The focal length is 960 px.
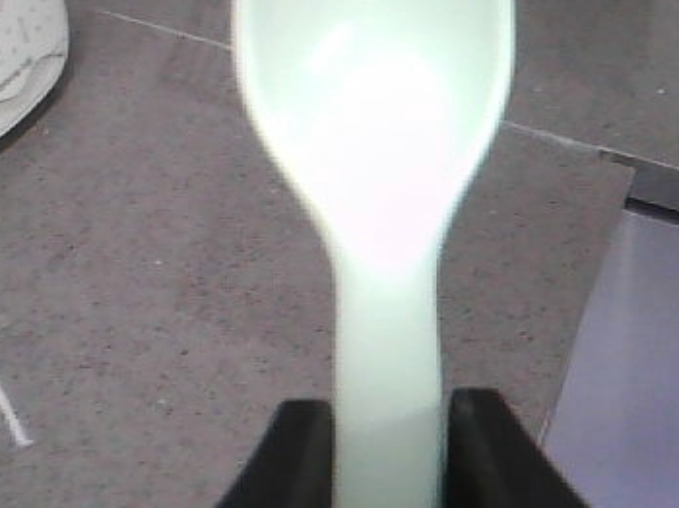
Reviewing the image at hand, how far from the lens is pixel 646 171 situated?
28.23 inches

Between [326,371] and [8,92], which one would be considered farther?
[8,92]

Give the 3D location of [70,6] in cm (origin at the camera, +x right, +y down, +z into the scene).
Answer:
(-23.6, -21.8, 85.0)

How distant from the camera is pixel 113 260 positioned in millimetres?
639

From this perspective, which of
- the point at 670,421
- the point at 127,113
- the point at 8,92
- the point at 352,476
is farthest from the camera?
the point at 670,421

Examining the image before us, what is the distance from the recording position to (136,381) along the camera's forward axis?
1.876 ft

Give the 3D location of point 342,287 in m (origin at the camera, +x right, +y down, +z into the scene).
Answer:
(0.001, 0.005, 0.129)

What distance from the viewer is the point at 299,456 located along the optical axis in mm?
99

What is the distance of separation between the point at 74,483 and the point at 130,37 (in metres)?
0.426

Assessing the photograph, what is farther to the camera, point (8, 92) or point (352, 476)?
point (8, 92)

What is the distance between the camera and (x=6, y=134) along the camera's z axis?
725 millimetres

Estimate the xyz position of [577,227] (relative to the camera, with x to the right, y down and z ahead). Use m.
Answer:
(0.167, -0.018, 0.664)

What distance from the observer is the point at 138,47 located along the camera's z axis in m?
0.809

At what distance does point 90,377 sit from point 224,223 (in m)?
0.146

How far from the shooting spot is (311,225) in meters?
0.663

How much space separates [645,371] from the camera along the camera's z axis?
0.876 metres

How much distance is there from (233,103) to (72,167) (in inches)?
5.29

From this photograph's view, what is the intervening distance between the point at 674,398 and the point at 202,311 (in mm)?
493

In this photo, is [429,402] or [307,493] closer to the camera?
[307,493]

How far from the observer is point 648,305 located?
81.9 cm

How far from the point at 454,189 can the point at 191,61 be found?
0.688 metres

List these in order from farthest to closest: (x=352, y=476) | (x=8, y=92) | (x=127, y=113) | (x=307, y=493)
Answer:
1. (x=127, y=113)
2. (x=8, y=92)
3. (x=352, y=476)
4. (x=307, y=493)

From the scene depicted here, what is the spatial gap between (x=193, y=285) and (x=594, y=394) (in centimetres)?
47.6
